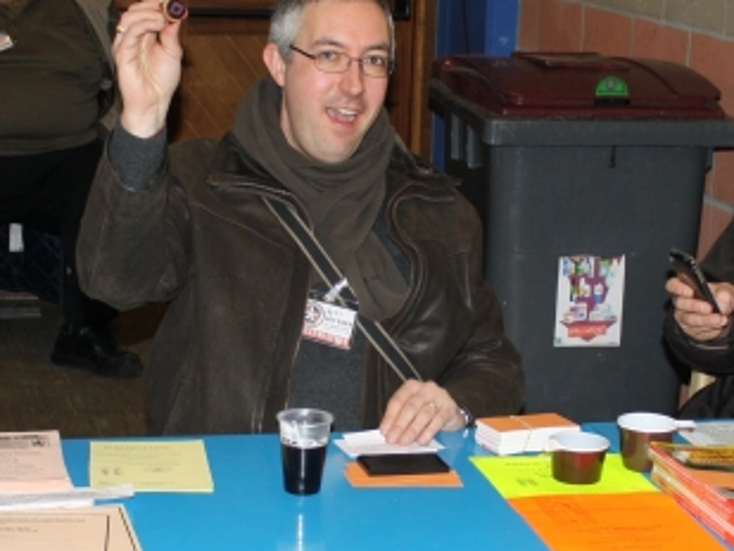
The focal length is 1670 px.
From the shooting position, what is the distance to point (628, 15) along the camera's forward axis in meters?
4.78

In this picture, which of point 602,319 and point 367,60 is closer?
point 367,60

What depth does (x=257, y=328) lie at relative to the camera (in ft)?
8.47

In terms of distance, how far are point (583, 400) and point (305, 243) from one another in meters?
1.73

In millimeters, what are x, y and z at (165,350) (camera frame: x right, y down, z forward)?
(-319, 119, 2643)

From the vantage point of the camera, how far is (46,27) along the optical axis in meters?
5.35

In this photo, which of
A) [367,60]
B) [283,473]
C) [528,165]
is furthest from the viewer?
[528,165]

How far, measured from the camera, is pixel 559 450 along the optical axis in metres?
2.25

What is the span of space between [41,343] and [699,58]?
2417 mm

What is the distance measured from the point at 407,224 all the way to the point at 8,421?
233cm

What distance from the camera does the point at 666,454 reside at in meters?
2.27

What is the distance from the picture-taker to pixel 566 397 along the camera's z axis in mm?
4162

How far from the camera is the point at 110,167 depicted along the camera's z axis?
2.41 m

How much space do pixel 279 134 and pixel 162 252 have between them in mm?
283

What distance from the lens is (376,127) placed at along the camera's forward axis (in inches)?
105

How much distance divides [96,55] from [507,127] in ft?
6.37

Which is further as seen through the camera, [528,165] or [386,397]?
[528,165]

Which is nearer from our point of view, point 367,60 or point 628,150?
point 367,60

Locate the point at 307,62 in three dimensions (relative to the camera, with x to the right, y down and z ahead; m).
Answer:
(-0.09, -0.33, 2.60)

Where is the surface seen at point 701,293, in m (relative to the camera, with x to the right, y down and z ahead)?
(0.55, 0.03, 2.75)

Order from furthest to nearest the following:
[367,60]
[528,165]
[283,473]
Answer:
1. [528,165]
2. [367,60]
3. [283,473]

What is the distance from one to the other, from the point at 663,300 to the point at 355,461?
1.99 meters

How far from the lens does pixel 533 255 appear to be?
4025 mm
